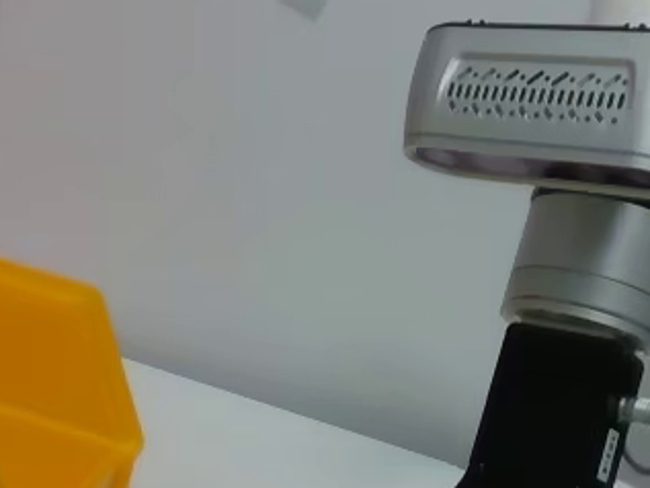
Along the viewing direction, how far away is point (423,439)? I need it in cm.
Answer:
85.3
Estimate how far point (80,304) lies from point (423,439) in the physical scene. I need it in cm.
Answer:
39.5
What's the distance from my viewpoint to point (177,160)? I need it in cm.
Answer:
84.2
